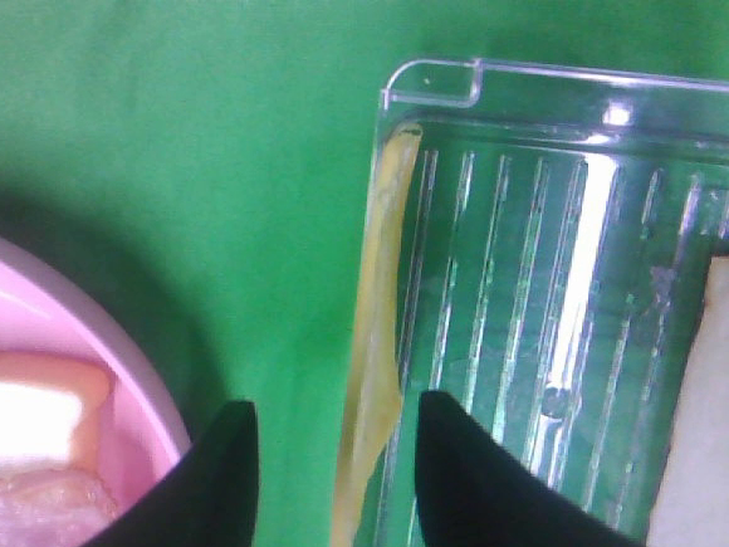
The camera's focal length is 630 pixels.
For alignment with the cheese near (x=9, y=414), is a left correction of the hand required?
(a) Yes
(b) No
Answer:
(a)
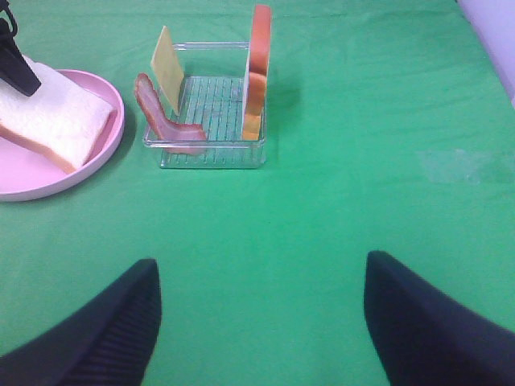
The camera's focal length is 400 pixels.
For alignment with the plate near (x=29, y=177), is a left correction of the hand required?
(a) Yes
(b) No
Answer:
(a)
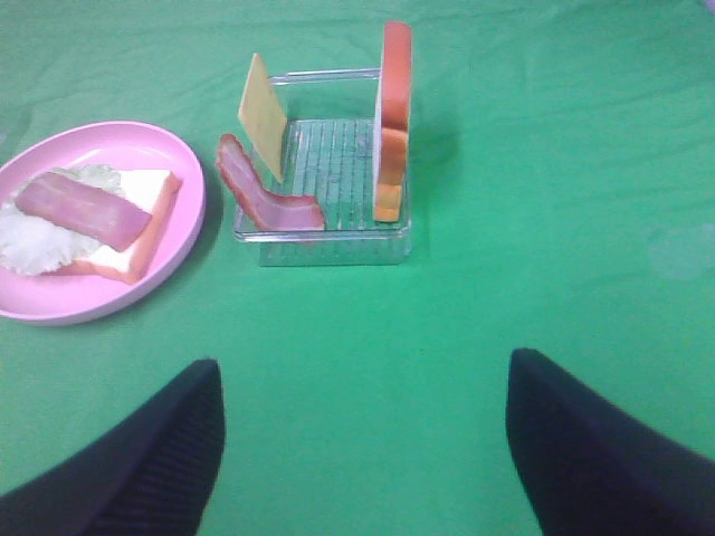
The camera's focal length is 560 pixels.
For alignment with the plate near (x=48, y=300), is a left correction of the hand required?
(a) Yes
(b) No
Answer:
(a)
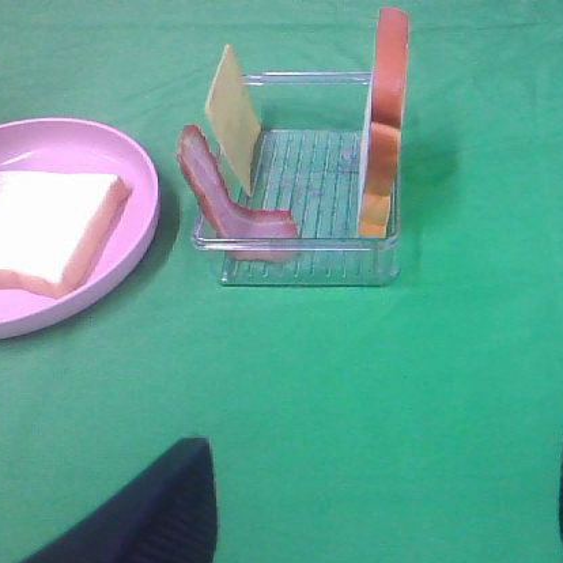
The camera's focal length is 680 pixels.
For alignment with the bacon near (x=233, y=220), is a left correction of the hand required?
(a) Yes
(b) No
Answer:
(a)
